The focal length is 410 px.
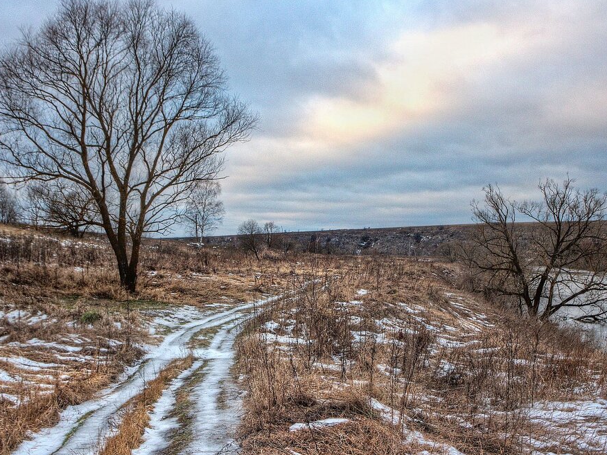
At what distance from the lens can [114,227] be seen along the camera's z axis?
15354 mm

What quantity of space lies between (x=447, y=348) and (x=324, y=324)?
297 centimetres

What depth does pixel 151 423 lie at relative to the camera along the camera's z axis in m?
5.55

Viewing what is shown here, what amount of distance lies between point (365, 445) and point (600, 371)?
22.5ft

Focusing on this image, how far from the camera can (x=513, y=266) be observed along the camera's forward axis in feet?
72.1

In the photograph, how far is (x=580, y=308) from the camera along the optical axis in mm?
24972

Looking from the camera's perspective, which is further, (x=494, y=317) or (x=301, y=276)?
(x=301, y=276)

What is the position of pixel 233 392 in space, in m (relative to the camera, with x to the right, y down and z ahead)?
(-1.11, 2.63, 6.63)

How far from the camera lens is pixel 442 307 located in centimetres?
1714

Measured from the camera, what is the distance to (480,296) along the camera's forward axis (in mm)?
24005

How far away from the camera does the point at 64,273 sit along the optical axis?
48.1 feet

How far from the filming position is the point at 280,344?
30.4ft

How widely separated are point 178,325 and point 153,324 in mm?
869

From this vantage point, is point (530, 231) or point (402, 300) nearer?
point (402, 300)

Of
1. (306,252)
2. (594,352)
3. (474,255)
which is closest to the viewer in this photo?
(594,352)

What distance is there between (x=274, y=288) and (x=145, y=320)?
8.55 meters

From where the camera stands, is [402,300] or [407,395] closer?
[407,395]

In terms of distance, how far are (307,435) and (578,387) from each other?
18.9 ft

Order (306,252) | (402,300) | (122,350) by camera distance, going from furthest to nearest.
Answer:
(306,252)
(402,300)
(122,350)

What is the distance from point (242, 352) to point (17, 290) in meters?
7.36

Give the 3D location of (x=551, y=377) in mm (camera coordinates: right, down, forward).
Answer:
(4690, 2828, 7882)

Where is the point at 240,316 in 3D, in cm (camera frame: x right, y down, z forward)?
(-214, 302, 1405)

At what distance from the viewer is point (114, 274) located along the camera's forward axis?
16.3 meters
